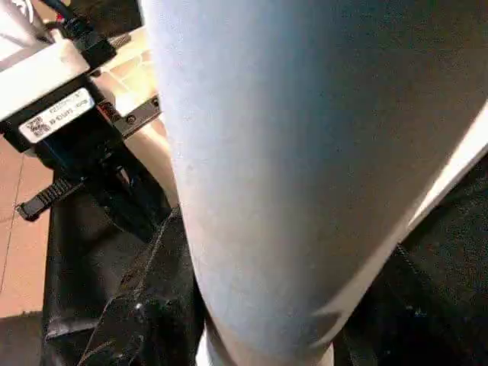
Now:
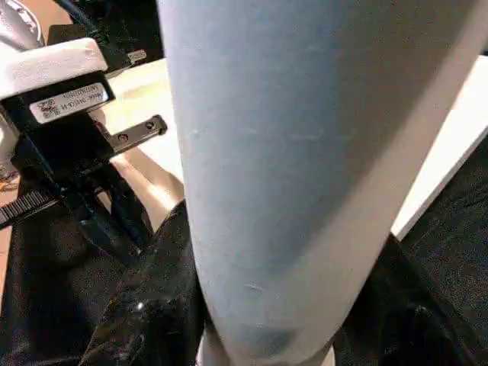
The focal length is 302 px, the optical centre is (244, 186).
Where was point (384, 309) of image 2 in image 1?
on the gripper
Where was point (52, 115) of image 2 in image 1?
[42, 132]
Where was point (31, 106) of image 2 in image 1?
[20, 127]
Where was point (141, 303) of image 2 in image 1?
on the gripper
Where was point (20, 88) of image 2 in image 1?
[5, 113]
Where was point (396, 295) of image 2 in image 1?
on the gripper
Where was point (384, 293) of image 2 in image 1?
on the gripper
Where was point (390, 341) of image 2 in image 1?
on the gripper
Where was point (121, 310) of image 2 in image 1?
on the gripper
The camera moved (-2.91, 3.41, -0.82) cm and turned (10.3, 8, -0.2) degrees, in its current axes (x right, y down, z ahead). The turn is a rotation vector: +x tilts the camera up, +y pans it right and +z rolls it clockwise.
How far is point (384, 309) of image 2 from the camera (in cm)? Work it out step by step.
In image 1: it moves with the camera, so can't triangulate
Estimated depth ≈ 6.8 cm
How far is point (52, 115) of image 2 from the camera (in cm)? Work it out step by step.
In image 1: (42, 132)
Lens distortion: small
Without the rotation = (42, 132) rotated by (-10.3, -8, 0.2) degrees = (-21, 183)
Disparity in x = -21 - 52 = -73 px
Pixels from centre = -21 - 244 = -265 px
Depth = (focal length * move right - pixels from centre * move ahead) / disparity = (302 * (-2.91) - (-265) * (-0.82)) / (-73) = (-878.82 - 217.3) / (-73) = -1096.12 / (-73) = 15.0 cm
